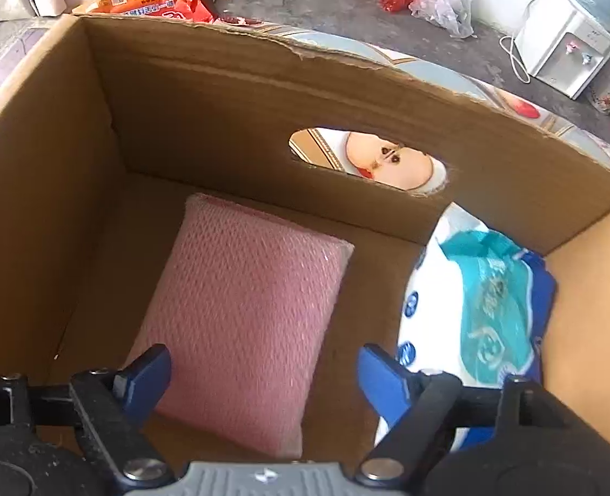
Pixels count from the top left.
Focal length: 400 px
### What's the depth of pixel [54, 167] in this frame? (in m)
0.154 m

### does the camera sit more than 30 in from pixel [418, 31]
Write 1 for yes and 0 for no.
1

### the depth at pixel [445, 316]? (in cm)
18.5 cm

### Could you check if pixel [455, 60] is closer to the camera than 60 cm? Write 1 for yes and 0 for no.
0

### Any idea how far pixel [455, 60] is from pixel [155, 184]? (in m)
1.259 m

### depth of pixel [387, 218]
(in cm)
23.1 cm

